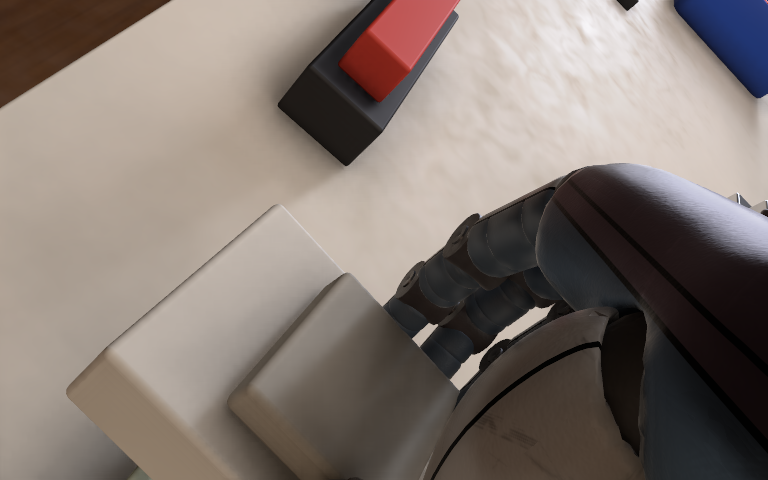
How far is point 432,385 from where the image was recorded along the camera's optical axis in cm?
16.5

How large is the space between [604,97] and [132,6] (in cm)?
106.7

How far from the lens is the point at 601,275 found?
87mm

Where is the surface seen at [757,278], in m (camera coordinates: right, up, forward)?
(0.037, -0.004, 0.064)

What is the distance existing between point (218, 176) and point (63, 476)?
5.62 inches

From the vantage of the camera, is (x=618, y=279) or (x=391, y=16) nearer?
(x=618, y=279)

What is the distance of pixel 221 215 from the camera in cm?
29.2

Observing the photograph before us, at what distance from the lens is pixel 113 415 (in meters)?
0.143

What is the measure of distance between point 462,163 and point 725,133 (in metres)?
0.538

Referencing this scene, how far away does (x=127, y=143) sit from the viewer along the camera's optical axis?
28.0 centimetres

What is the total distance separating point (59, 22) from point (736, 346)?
1371 millimetres

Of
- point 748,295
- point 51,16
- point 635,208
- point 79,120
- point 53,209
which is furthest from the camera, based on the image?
point 51,16

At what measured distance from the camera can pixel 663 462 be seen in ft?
0.209

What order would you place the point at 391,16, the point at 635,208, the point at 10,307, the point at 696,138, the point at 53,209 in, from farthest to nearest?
the point at 696,138 → the point at 391,16 → the point at 53,209 → the point at 10,307 → the point at 635,208

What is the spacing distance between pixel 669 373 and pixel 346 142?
29.2 cm

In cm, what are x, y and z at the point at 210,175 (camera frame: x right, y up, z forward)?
(-8.0, 3.0, 29.9)

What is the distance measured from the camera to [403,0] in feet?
1.152

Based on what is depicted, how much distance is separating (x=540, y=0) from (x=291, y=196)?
43.7cm

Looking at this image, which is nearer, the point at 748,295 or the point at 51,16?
the point at 748,295

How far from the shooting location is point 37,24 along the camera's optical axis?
3.851ft

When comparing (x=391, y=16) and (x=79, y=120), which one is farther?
(x=391, y=16)

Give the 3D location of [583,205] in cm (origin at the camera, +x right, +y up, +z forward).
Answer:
(3.1, 0.5, 10.2)

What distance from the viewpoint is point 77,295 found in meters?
0.237
